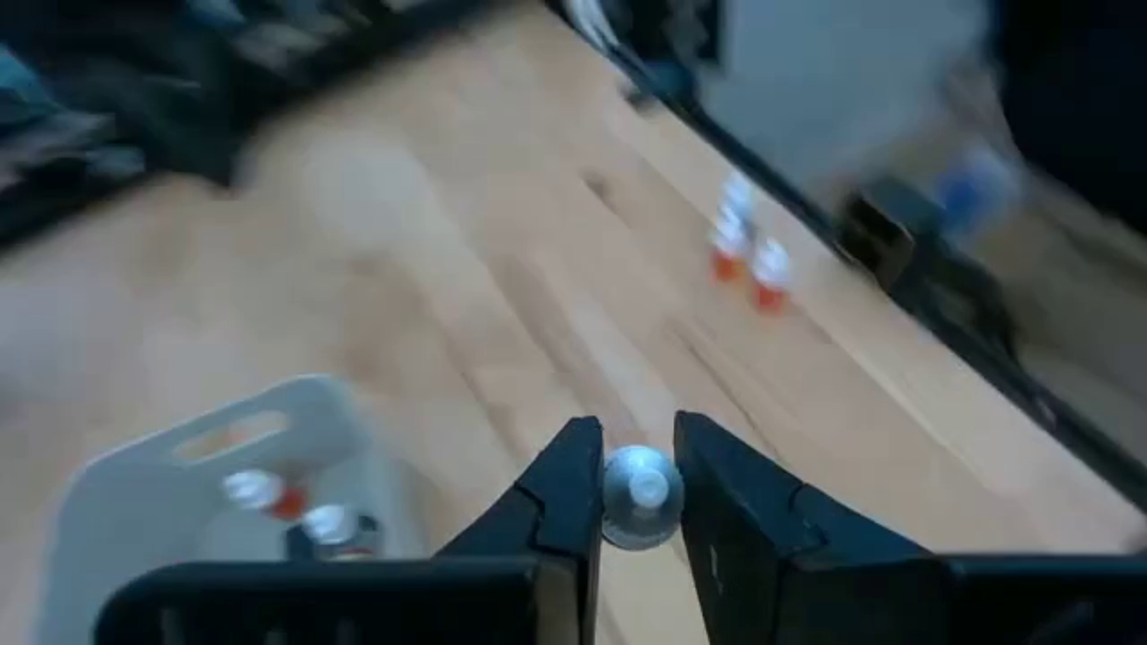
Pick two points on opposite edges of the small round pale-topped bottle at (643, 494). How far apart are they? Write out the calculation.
Actual size ≈ 1.7 cm
Opposite edges: (643, 445), (643, 550)
Size in pixels = 550 - 445 = 105 px
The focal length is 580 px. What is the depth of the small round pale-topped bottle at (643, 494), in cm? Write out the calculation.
Distance from the camera = focal length · actual size / size in pixels = 580 · 1.7 / 105 = 9.4 cm
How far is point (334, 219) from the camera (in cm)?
44.8
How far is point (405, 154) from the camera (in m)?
0.476
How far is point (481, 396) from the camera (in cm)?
34.5
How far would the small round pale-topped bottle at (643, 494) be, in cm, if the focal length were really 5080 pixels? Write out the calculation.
Distance from the camera = focal length · actual size / size in pixels = 5080 · 1.7 / 105 = 82.2 cm
